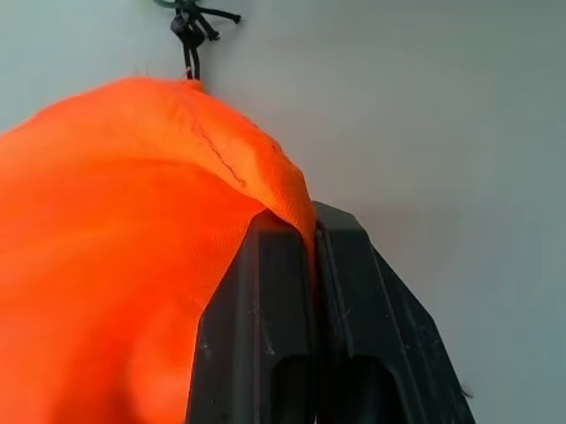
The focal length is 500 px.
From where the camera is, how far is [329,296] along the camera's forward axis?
6.9 cm

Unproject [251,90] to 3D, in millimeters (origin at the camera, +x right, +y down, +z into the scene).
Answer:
(-12, -47, 191)

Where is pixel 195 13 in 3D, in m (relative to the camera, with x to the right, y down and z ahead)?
(-0.039, -0.089, 0.216)

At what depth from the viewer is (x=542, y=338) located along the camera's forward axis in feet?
0.388

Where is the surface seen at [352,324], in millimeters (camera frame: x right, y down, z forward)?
(9, 14, 65)

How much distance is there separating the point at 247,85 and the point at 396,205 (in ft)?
0.271

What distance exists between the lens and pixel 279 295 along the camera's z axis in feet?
0.223

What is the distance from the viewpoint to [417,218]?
140 mm

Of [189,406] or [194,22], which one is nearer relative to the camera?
[189,406]

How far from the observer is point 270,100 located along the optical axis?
0.601 ft

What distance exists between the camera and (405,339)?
0.214 ft

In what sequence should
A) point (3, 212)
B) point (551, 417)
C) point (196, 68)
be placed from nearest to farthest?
1. point (551, 417)
2. point (3, 212)
3. point (196, 68)

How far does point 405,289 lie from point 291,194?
24 millimetres

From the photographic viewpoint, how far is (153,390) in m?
0.108

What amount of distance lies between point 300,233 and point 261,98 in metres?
0.117

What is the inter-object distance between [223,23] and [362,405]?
19.3 centimetres

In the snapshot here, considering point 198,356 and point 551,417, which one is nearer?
point 198,356

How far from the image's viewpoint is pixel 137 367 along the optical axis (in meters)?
0.112

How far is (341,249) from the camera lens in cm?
7.4

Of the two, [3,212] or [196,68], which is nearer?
[3,212]

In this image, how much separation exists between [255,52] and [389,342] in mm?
162

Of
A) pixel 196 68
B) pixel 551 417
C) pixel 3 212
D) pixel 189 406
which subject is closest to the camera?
pixel 189 406
